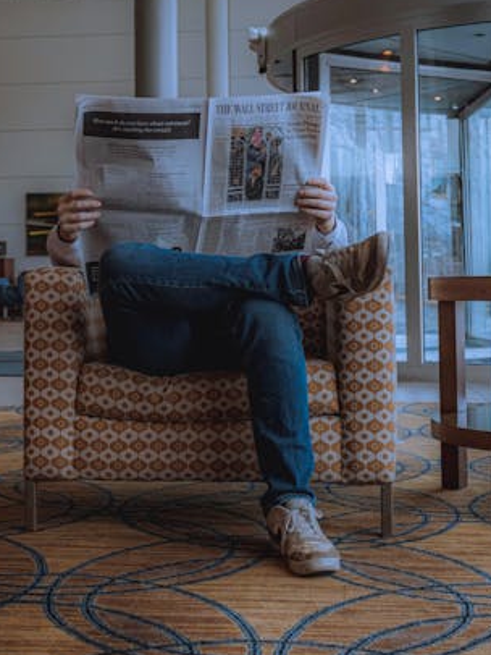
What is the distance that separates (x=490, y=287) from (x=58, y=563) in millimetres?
968

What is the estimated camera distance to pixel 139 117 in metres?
1.60

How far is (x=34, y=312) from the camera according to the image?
1.51 meters

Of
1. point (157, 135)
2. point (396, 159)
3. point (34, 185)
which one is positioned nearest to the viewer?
point (157, 135)

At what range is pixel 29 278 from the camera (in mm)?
1516

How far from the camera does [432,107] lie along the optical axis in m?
4.25

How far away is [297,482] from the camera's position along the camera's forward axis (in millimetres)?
1361

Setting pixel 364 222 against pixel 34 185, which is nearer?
pixel 364 222

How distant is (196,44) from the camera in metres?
9.45

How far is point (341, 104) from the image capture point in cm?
454

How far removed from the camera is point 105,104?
5.24ft

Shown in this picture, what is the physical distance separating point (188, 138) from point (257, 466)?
2.03 feet

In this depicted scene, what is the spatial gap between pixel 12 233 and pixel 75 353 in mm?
8887

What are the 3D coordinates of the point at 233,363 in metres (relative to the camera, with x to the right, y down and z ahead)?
(-0.02, 0.06, 1.53)

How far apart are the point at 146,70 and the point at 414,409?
2995 mm

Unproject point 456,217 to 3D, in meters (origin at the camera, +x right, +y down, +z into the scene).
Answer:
(1.05, -0.55, 4.30)

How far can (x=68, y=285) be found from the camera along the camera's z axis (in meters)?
1.52

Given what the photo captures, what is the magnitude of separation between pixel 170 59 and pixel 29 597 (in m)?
4.49

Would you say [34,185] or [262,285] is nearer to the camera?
[262,285]

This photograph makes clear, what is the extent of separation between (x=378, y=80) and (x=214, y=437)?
331 centimetres

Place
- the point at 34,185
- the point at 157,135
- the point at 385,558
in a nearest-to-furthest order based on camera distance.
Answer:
the point at 385,558 < the point at 157,135 < the point at 34,185

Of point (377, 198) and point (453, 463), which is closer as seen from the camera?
point (453, 463)

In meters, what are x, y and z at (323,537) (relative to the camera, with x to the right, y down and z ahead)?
(0.12, 0.31, 1.29)
